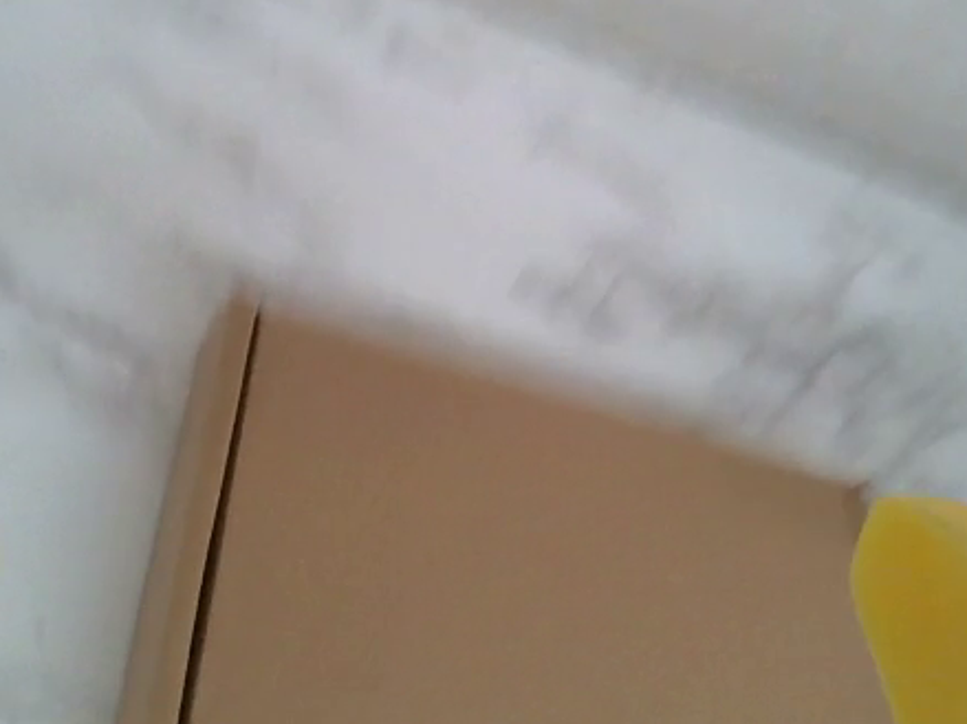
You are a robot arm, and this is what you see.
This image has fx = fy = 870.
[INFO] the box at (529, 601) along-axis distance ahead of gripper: 11.8cm
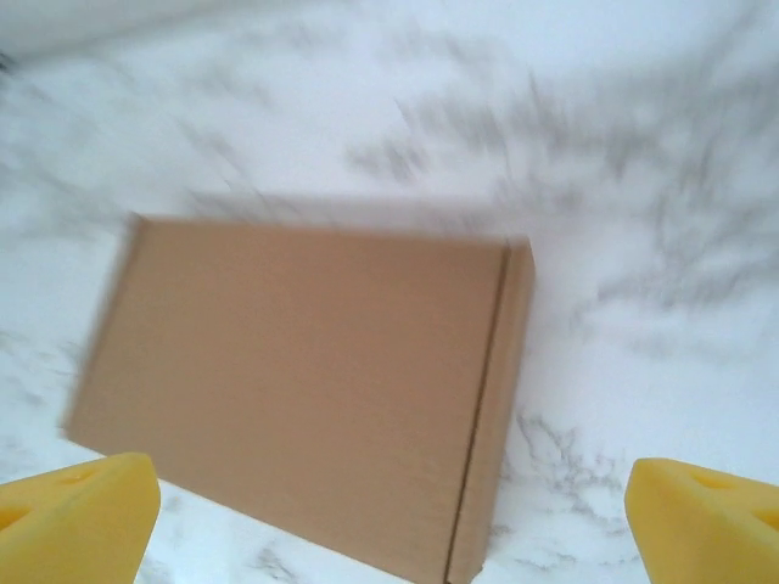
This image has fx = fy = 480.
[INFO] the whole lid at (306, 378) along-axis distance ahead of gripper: 14.4cm
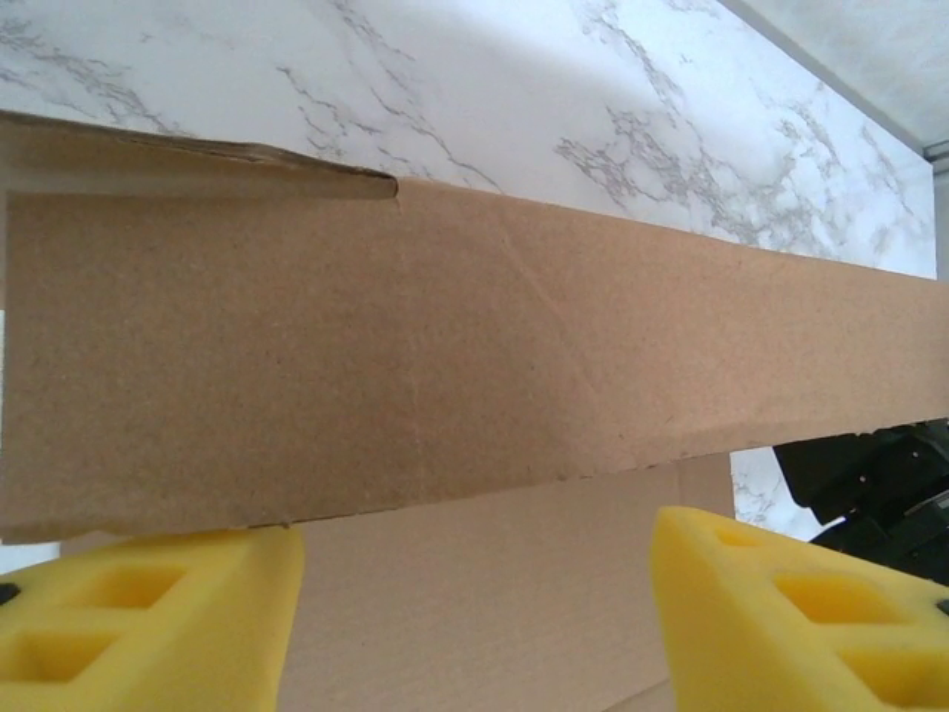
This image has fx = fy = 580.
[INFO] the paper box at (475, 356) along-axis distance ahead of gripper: 1.2cm
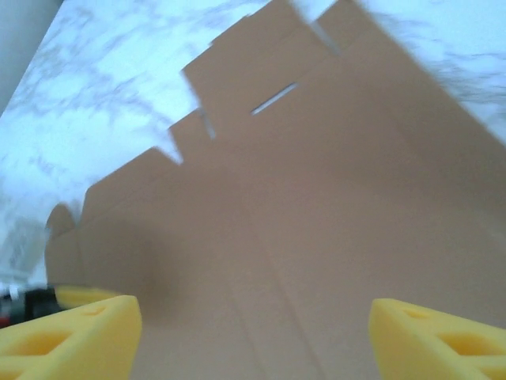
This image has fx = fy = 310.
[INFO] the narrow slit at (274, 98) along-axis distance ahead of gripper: 29.4cm
